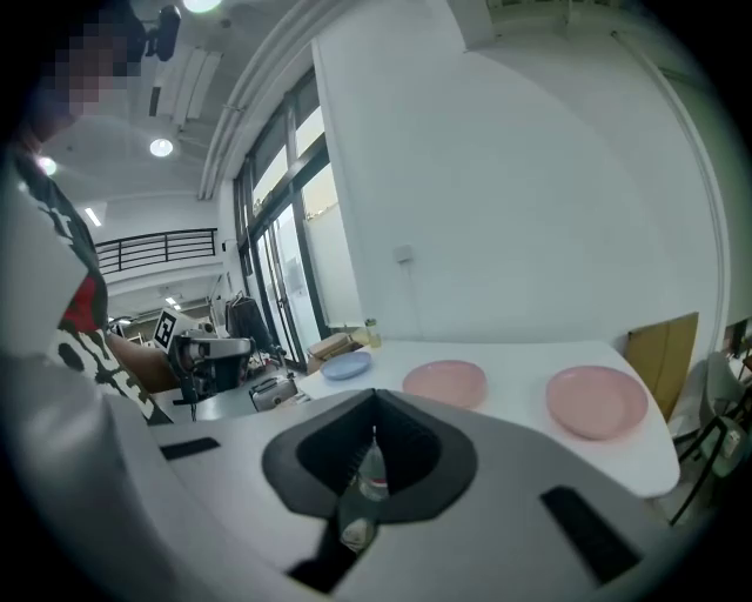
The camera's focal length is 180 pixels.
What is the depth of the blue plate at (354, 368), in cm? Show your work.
True size ≈ 23.0 cm
Opposite edges: (323, 373), (370, 358)
Size in pixels = √((370 − 323)² + (373 − 358)²) = 49 px
Distance = focal length × true size / size in pixels = 180 × 23.0 / 49 = 84.5 cm
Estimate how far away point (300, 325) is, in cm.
236.3
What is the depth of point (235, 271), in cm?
335.8
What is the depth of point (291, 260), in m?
2.143
